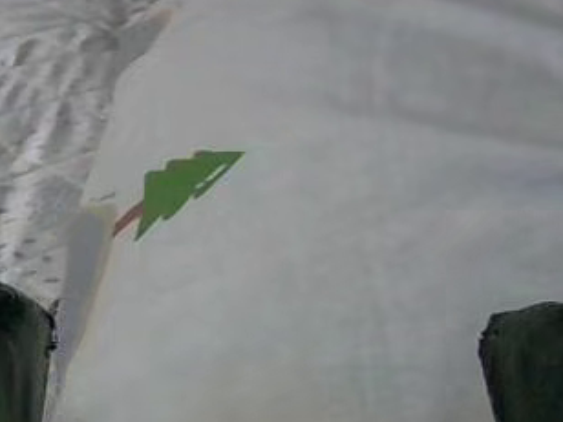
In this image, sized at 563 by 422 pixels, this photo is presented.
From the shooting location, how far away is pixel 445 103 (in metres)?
0.26

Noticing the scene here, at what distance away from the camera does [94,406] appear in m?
0.22

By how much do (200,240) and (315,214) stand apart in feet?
0.13

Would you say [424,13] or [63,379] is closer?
[63,379]

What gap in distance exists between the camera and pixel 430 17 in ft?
1.03

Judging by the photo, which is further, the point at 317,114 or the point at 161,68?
the point at 161,68

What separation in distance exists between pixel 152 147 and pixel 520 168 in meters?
0.15

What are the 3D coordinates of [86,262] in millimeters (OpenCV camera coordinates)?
(-81, 21, 303)

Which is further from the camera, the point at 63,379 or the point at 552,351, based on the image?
the point at 63,379

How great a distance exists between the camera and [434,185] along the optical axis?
22.6 cm

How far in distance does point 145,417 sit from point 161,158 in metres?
0.12

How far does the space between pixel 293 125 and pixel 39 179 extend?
0.34m

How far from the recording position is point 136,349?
0.740ft

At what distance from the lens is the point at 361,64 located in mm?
292

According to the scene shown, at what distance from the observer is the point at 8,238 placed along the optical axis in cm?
48.1

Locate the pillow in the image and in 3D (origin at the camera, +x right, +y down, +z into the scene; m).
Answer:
(359, 318), at (0.020, 0.029, 0.202)

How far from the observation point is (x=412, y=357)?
19.2 centimetres

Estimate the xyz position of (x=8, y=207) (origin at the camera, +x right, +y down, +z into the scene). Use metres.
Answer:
(-0.193, -0.003, 0.516)
